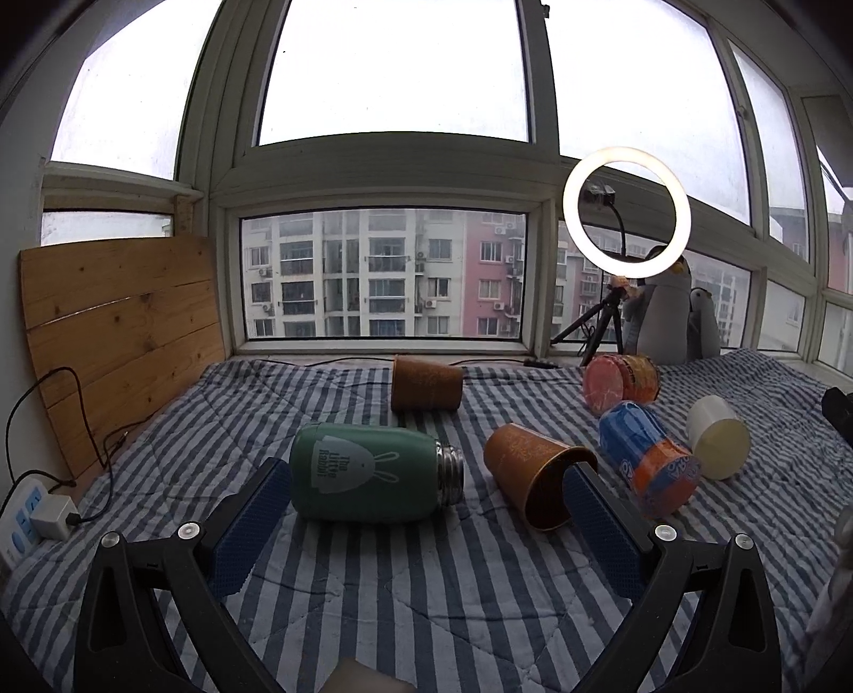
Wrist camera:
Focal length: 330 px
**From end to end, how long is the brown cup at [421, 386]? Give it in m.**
approx. 0.084 meters

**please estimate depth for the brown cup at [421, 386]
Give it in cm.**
approx. 38.5 centimeters

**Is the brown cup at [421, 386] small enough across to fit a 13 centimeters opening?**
yes

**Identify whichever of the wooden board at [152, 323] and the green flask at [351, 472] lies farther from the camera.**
the wooden board

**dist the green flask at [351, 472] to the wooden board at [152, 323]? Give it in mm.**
approx. 444 millimeters

